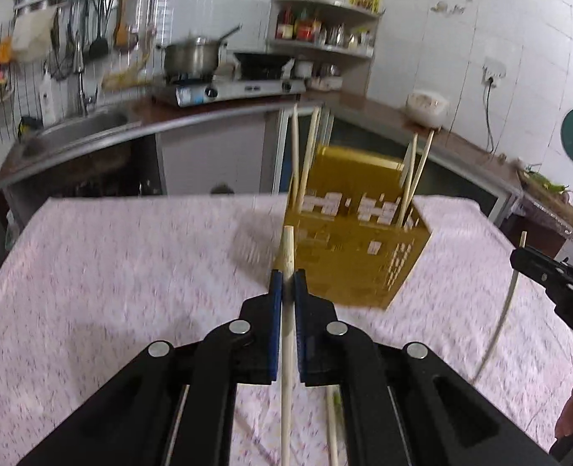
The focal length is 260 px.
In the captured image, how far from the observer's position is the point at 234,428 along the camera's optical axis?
185mm

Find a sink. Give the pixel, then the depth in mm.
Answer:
(73, 131), 673 mm

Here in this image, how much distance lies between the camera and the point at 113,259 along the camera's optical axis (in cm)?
30.2

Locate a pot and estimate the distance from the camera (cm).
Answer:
(191, 58), 81.6 cm

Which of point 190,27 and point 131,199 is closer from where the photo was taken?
point 131,199

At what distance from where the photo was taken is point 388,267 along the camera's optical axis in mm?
266

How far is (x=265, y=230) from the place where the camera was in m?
0.39

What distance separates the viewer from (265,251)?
362mm

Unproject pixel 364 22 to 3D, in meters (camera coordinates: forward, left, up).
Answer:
(1.287, -0.541, 1.438)

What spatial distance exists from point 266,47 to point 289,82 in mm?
608

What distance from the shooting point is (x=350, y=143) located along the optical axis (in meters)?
1.31

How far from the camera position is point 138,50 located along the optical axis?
0.88m

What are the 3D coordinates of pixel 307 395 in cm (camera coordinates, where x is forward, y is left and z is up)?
(22.0, -2.0, -16.2)

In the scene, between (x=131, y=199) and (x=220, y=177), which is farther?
(x=220, y=177)

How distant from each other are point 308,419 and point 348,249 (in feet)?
0.58

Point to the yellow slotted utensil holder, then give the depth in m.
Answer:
(354, 249), 0.253 m

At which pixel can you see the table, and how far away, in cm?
(99, 282), 26.8 cm

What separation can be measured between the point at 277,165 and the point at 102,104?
96.8 centimetres

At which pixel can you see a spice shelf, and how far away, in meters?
(321, 33), 1.311 meters

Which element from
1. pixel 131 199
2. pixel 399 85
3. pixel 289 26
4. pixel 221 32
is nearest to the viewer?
pixel 131 199

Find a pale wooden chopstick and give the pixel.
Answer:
(286, 345)

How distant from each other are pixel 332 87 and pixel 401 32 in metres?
0.66

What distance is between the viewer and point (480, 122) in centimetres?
114.1
